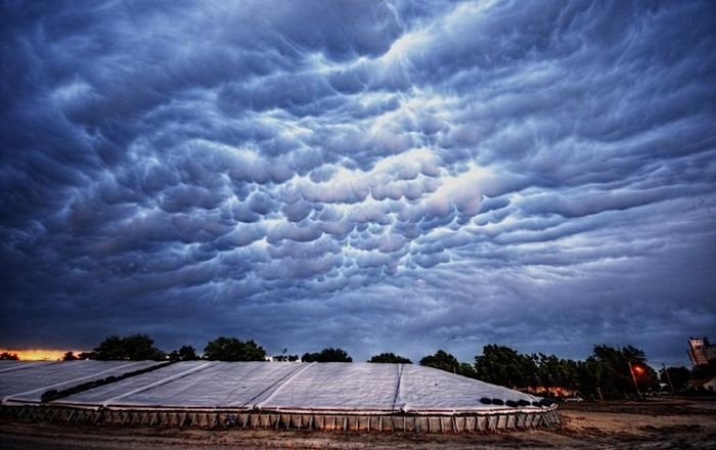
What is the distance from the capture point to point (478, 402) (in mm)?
25391

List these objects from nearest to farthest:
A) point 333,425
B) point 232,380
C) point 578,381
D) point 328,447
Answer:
1. point 328,447
2. point 333,425
3. point 232,380
4. point 578,381

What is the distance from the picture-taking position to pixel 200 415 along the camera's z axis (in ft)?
85.6

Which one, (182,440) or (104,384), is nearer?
(182,440)

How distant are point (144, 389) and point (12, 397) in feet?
34.0

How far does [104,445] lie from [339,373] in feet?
61.5

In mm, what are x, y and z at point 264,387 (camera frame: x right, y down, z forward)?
(-8125, 14075, 30391)

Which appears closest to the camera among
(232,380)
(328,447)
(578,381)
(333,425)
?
(328,447)

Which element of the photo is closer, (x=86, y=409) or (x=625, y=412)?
(x=86, y=409)

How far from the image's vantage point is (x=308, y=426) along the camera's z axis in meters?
24.9

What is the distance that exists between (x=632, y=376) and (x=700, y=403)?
23738 mm

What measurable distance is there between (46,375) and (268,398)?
2611cm

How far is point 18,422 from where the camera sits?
89.9ft

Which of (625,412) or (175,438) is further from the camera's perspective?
(625,412)

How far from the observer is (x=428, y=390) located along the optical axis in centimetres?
2838

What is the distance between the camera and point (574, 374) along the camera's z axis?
250ft

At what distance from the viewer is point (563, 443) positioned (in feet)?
69.7

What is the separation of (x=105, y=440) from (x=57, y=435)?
4.37 metres

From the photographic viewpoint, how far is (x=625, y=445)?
795 inches

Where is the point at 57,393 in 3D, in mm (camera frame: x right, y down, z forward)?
(-25580, 14337, 29828)

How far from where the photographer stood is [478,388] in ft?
95.6

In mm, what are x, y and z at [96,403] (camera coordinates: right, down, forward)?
(-20565, 14045, 27547)

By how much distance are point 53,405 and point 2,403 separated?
4.91 metres
